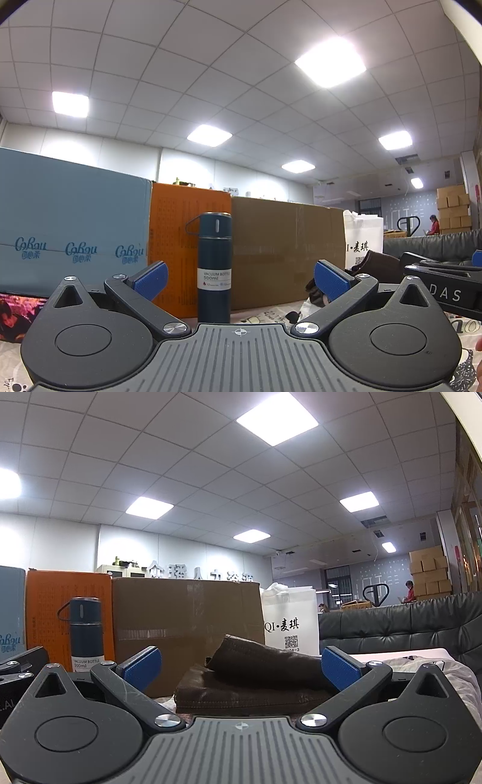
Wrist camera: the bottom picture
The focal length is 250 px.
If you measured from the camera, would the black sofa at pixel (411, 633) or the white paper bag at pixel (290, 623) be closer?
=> the white paper bag
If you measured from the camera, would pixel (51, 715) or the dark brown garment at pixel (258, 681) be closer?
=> pixel (51, 715)
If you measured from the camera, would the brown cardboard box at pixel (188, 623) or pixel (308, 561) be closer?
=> the brown cardboard box at pixel (188, 623)
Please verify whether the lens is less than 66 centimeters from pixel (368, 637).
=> no
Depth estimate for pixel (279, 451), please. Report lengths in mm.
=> 2364 millimeters
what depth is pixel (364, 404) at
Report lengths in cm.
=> 154.7 centimeters
